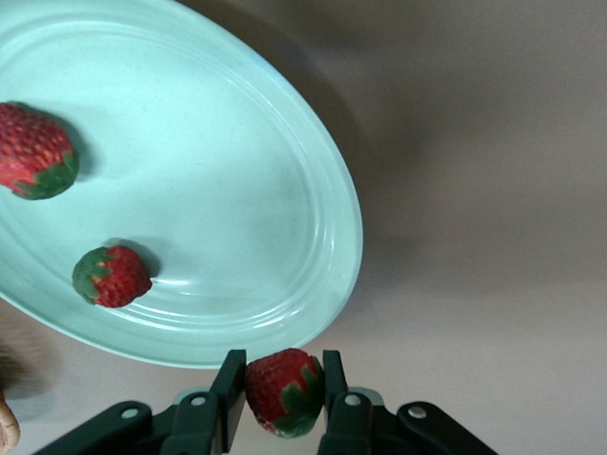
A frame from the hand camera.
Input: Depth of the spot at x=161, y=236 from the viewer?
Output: 18.7cm.
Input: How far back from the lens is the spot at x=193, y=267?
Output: 19.7cm.
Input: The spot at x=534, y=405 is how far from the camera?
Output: 26.1cm.
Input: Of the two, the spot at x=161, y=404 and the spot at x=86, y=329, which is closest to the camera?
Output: The spot at x=86, y=329.
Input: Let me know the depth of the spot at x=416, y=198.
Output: 16.7cm.
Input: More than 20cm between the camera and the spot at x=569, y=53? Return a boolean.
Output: False
